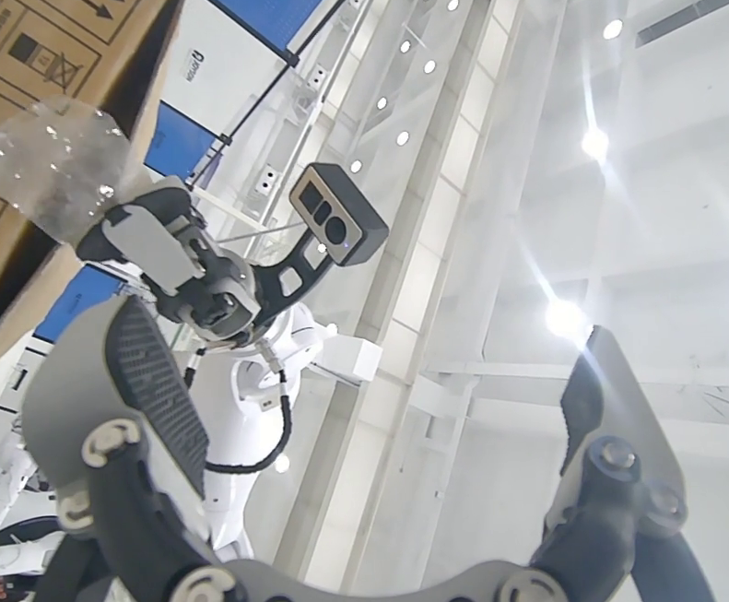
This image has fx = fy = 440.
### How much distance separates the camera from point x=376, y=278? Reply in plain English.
In camera coordinates, point x=376, y=278 has a depth of 276.1 in.

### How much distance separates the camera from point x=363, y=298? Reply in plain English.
In camera coordinates, point x=363, y=298 has a depth of 274.7 in.

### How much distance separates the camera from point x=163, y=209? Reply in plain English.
In camera coordinates, point x=163, y=209 has a depth of 8.4 in.

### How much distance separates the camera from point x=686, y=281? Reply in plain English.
In camera coordinates, point x=686, y=281 has a depth of 175.1 in.

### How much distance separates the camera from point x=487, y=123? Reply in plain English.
In camera coordinates, point x=487, y=123 has a depth of 276.5 in.

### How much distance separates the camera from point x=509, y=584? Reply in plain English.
In camera coordinates, point x=509, y=584 has a depth of 2.4 in.

